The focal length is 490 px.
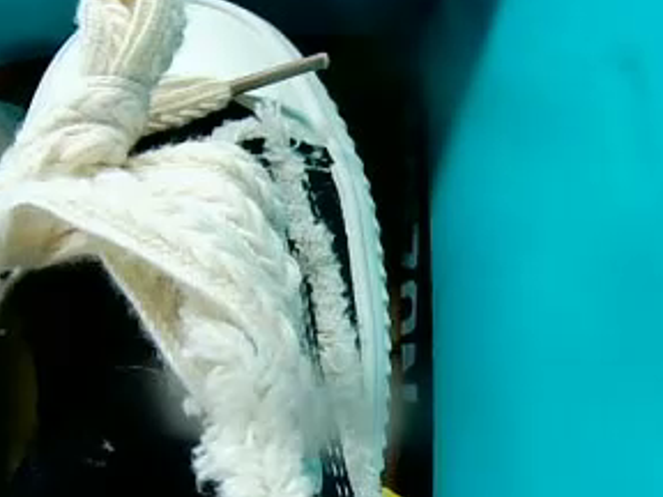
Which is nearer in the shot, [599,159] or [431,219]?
[599,159]

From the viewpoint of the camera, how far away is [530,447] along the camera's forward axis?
0.347ft

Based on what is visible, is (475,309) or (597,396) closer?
(597,396)

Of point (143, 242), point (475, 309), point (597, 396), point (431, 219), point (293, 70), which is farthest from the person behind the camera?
point (431, 219)

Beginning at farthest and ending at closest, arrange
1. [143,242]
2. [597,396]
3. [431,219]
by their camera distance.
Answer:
[431,219] → [597,396] → [143,242]

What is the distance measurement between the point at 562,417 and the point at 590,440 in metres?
0.011

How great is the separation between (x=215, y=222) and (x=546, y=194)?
82 mm

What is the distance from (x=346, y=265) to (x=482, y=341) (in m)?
0.061

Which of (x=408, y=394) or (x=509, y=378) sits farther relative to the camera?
(x=408, y=394)

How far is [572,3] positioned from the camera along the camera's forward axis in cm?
10.0

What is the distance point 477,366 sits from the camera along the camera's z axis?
13.6cm

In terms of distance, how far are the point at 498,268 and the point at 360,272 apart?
54mm

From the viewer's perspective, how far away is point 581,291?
9.7 cm

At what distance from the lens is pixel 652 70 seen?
76mm

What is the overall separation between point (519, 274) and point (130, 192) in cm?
9.6

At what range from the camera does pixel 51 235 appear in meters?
0.066

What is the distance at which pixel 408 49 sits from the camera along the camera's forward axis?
20.5 centimetres

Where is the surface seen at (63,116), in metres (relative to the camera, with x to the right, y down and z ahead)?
(-0.049, -0.026, 0.078)

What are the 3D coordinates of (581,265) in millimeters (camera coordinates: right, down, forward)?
(55, 2, 98)

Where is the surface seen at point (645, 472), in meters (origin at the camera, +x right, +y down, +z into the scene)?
(0.058, 0.040, 0.069)

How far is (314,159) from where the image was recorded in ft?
0.340

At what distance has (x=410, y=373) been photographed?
0.162 metres

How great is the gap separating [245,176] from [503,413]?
0.300ft
